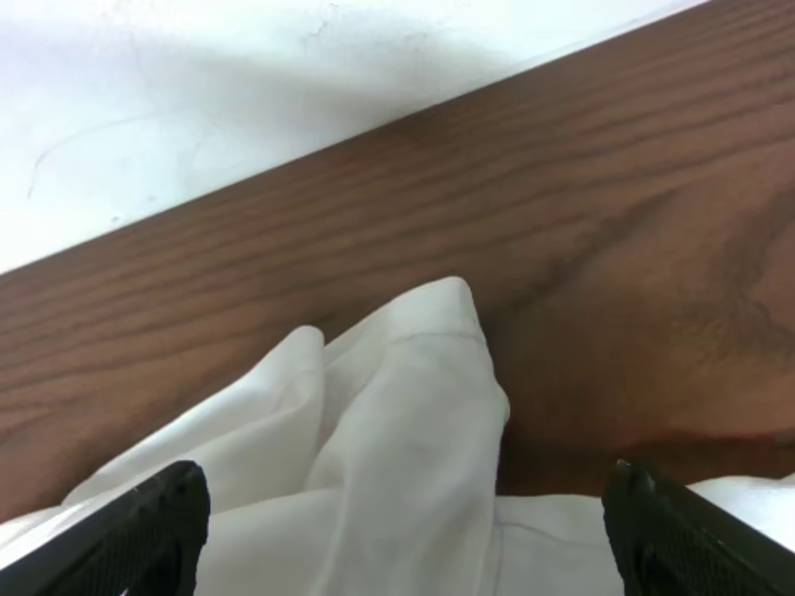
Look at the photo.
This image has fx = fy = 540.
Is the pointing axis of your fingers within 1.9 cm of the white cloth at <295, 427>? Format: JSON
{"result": false}
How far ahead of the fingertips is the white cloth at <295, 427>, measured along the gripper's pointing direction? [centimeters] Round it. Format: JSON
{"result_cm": 4}
